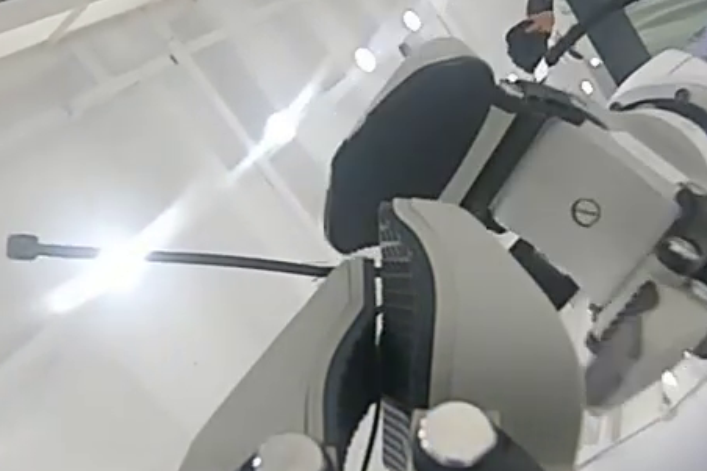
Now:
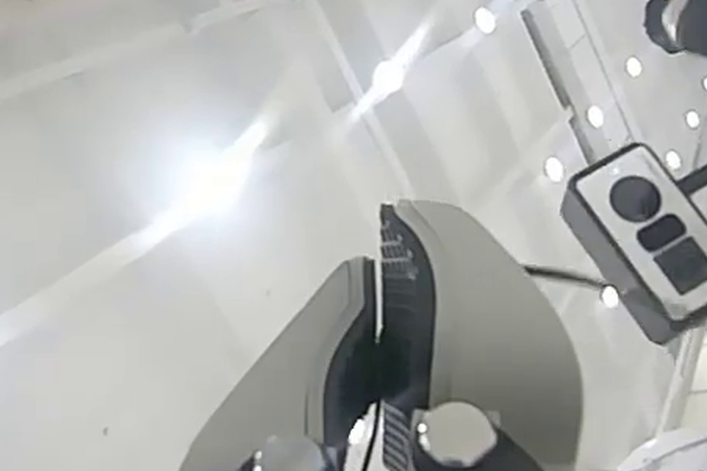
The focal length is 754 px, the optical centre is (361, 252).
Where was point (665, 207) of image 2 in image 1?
moved
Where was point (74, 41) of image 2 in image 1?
out of view
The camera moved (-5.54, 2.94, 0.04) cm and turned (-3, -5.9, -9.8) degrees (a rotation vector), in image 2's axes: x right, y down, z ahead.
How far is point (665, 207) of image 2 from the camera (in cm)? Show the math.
Same point in image 1: it moved, so can't triangulate
Depth ≈ 27.6 cm
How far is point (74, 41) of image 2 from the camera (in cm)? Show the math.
Same point in image 1: out of view, so can't triangulate
Depth ≈ 437.2 cm
